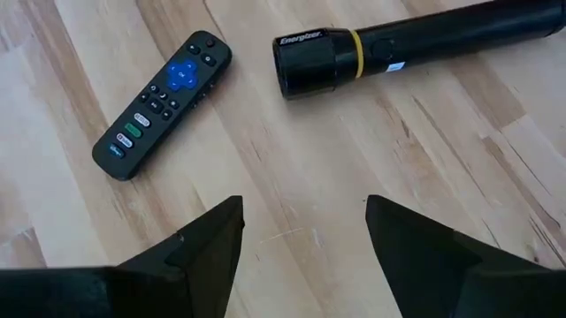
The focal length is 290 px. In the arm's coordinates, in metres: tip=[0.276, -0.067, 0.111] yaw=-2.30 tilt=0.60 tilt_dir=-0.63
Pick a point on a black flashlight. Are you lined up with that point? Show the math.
Black flashlight: pixel (416, 40)
Spot straight below the gripper: (305, 220)
Error right in the image ≈ 0.083 m
Error up in the image ≈ 0.129 m
Image right, in the arm's axes = (cos(yaw), sin(yaw)) = (cos(-2.30), sin(-2.30)) = (-0.666, -0.746)
Image up, in the arm's axes = (-sin(yaw), cos(yaw)) = (0.746, -0.666)
Move = error right * image right + error up * image up = 0.083 * (-0.666, -0.746) + 0.129 * (0.746, -0.666) = (0.041, -0.148) m
Goal = tip + move = (0.276, -0.067) + (0.041, -0.148) = (0.317, -0.215) m
Length of the move = sqrt(0.041^2 + (-0.148)^2) = 0.154 m
Lined up (within 0.02 m)? 0.154 >= 0.02, so no
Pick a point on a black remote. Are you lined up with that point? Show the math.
Black remote: pixel (164, 104)
Spot straight below the gripper: (305, 220)
Error right in the image ≈ -0.111 m
Error up in the image ≈ 0.088 m
Image right, in the arm's axes = (cos(yaw), sin(yaw)) = (cos(-2.30), sin(-2.30)) = (-0.666, -0.746)
Image up, in the arm's axes = (-sin(yaw), cos(yaw)) = (0.746, -0.666)
Move = error right * image right + error up * image up = -0.111 * (-0.666, -0.746) + 0.088 * (0.746, -0.666) = (0.140, 0.024) m
Goal = tip + move = (0.276, -0.067) + (0.140, 0.024) = (0.416, -0.043) m
Length of the move = sqrt(0.140^2 + 0.024^2) = 0.142 m
Lined up (within 0.02 m)? 0.142 >= 0.02, so no
